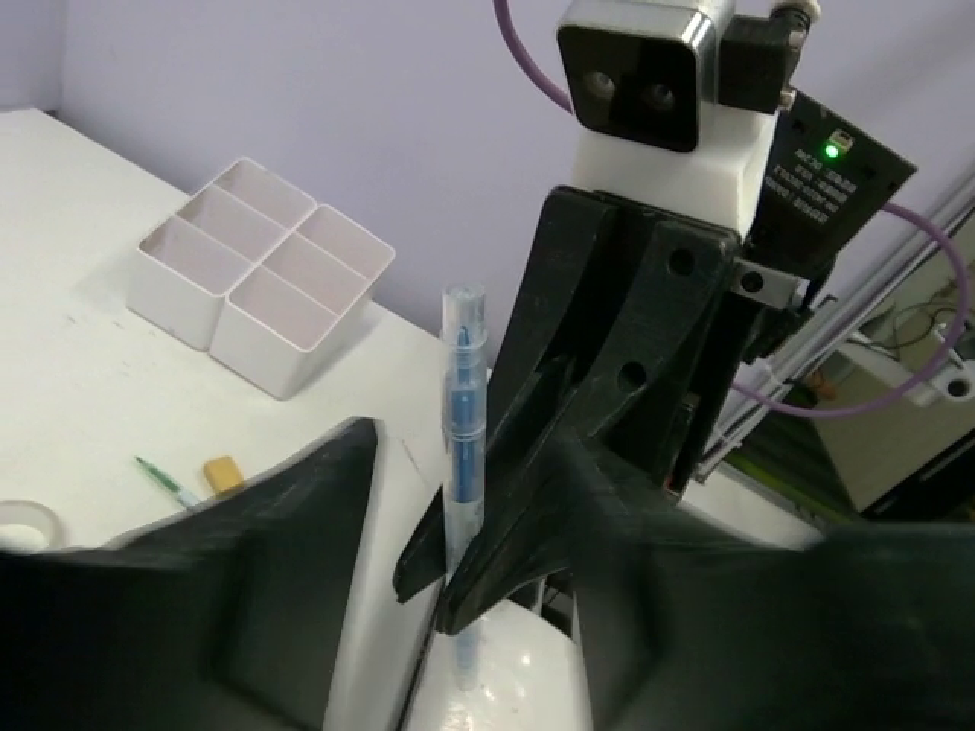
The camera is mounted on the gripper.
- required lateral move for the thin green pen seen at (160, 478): Left
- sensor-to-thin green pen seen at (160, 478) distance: 45.9 centimeters
